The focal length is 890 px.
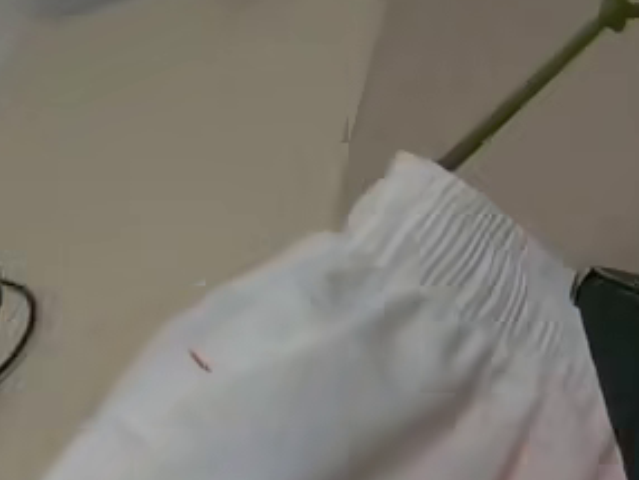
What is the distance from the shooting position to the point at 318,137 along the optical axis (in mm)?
572

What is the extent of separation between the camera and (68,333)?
544 millimetres

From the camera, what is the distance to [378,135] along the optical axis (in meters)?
0.54

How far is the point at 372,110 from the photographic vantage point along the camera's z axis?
56.7cm

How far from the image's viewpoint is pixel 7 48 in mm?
819

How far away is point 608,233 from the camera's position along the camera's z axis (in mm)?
409

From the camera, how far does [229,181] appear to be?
1.909 ft

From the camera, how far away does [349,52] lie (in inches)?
24.85
